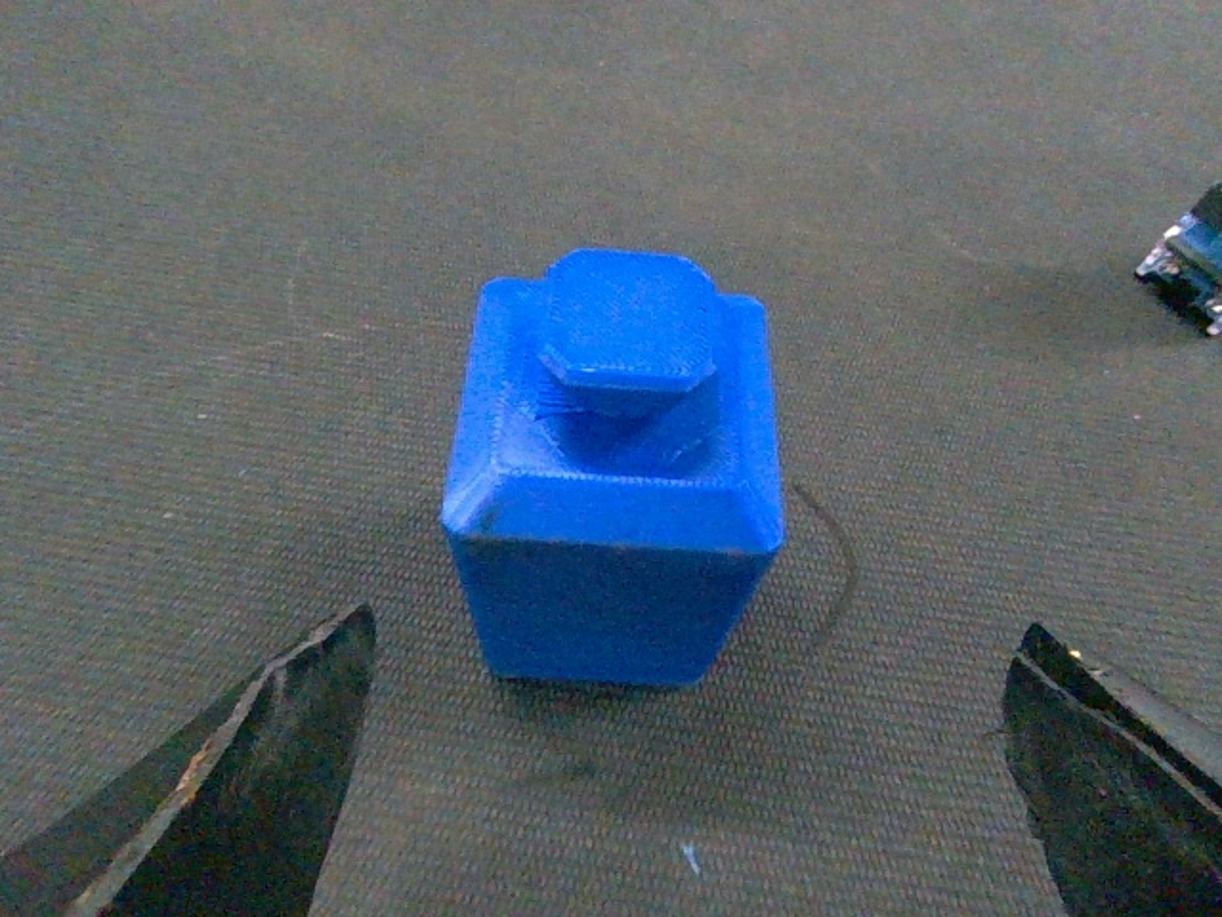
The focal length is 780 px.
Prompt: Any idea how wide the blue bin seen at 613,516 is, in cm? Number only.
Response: 4.5

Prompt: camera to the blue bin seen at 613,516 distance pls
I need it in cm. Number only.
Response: 10.2

